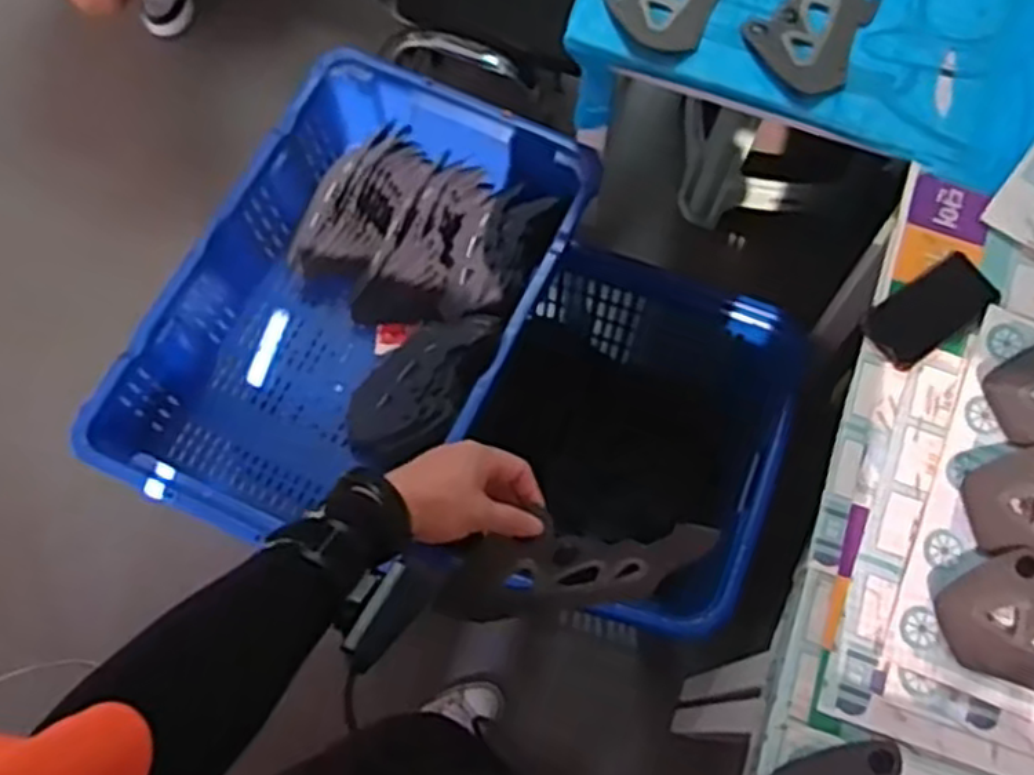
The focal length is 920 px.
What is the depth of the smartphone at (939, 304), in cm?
95.3
